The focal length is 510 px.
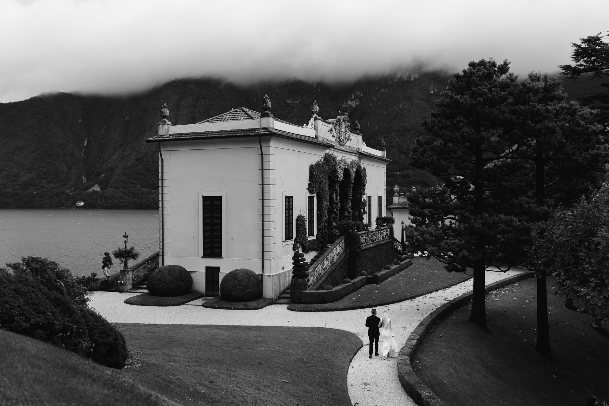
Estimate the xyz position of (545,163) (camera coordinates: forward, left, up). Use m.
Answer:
(21.48, -10.21, 1.69)

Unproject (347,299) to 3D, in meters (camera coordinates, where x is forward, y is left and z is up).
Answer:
(23.44, -1.99, -4.48)

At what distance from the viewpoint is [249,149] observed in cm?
2361

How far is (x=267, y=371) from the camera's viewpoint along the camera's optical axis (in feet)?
41.7

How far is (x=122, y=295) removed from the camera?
24.7 m

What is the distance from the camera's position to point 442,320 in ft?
69.8

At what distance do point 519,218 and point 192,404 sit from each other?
50.4ft

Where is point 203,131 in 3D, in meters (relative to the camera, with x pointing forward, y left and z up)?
(25.03, 4.97, 3.54)

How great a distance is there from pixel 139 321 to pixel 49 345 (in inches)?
462

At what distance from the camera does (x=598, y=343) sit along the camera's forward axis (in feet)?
82.2

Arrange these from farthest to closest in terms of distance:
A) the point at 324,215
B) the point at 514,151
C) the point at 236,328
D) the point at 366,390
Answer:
1. the point at 324,215
2. the point at 514,151
3. the point at 236,328
4. the point at 366,390

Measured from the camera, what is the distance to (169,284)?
23328mm

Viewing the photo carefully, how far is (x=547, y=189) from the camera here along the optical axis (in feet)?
71.5

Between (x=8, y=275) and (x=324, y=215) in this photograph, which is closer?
(x=8, y=275)

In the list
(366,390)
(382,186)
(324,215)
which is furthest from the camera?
(382,186)

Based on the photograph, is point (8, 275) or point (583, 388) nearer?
point (8, 275)

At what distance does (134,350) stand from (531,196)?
53.4 feet

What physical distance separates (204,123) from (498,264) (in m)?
25.3

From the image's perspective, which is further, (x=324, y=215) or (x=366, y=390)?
(x=324, y=215)

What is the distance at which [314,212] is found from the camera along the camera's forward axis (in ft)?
92.3

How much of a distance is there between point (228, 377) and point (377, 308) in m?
12.0

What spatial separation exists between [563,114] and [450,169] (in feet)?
17.6

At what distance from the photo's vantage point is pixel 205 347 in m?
14.2
